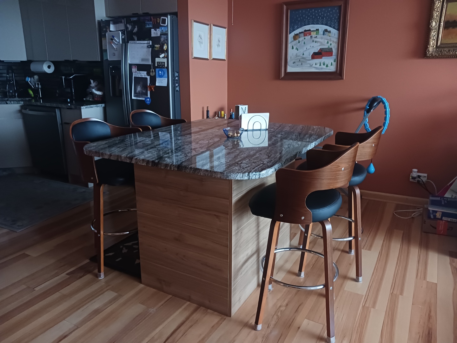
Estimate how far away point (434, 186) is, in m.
3.319
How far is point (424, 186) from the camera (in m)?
3.346
